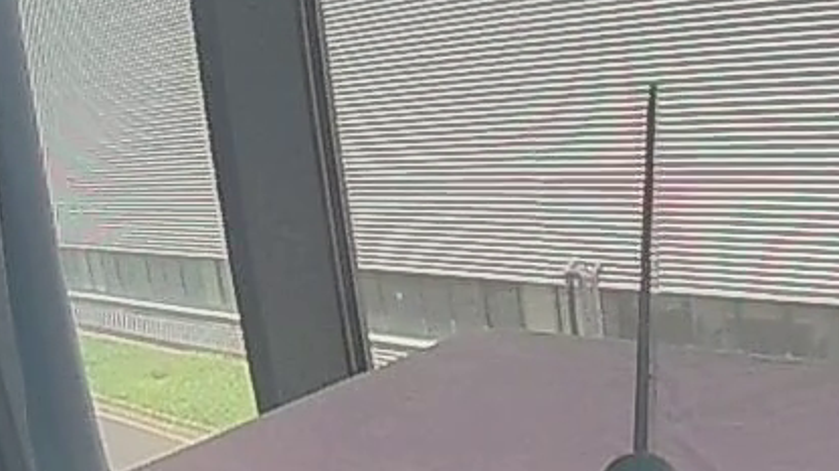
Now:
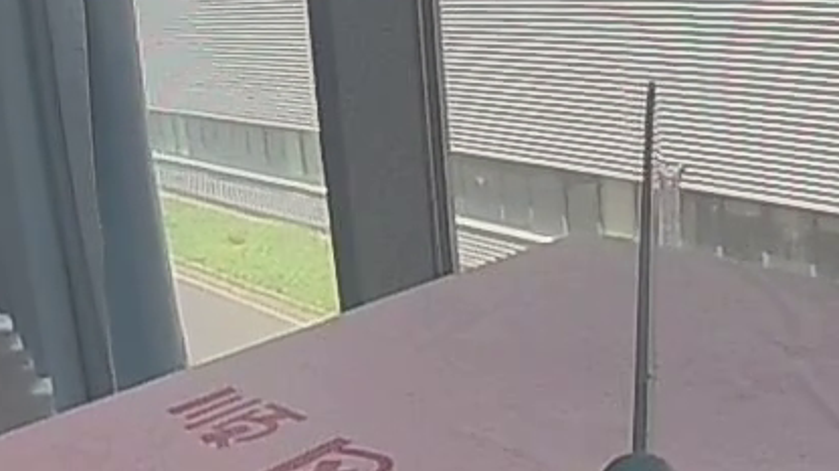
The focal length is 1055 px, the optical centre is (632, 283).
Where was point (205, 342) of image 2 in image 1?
[123, 461]
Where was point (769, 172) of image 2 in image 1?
[675, 264]
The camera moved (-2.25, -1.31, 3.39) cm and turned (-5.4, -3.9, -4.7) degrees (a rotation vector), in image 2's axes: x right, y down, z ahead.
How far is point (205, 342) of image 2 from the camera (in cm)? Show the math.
Match in image 1: (123, 461)
Lens distortion: too large to triangulate
Estimated depth ≈ 196.8 cm
